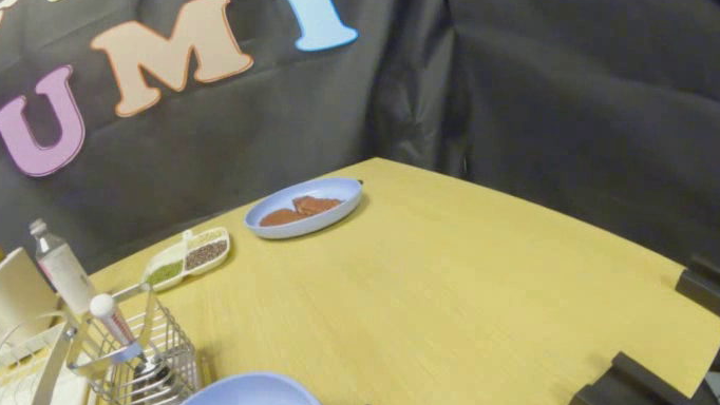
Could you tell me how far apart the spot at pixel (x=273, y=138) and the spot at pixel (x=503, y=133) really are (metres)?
~0.64 metres.
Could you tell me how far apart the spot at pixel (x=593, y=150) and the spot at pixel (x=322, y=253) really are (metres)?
~0.76 metres.
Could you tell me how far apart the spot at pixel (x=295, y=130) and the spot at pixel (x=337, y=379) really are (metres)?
~0.75 metres.
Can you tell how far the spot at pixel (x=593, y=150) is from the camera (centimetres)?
~74 centimetres.
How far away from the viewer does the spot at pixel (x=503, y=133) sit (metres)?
~0.95 metres.
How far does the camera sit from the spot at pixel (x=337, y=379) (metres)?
~0.24 metres.
